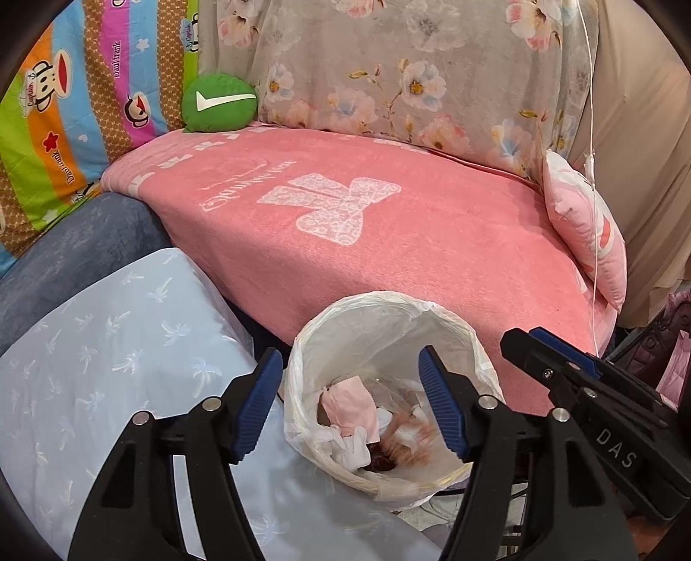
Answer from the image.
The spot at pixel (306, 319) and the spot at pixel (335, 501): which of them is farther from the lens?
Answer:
Of the two, the spot at pixel (306, 319) and the spot at pixel (335, 501), the farther is the spot at pixel (306, 319).
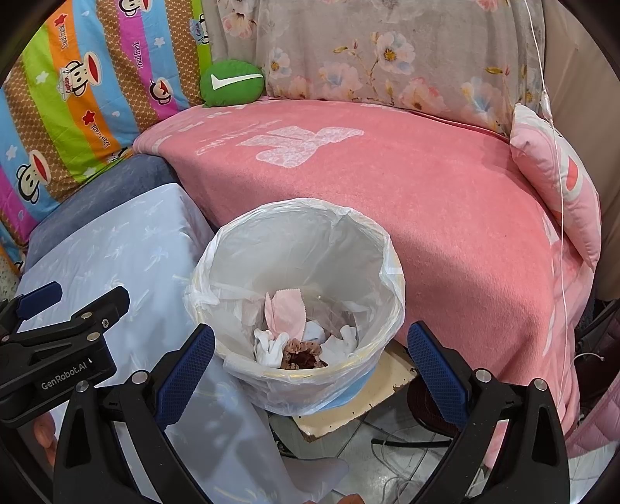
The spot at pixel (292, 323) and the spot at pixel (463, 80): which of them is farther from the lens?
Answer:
Of the two, the spot at pixel (292, 323) and the spot at pixel (463, 80), the farther is the spot at pixel (463, 80).
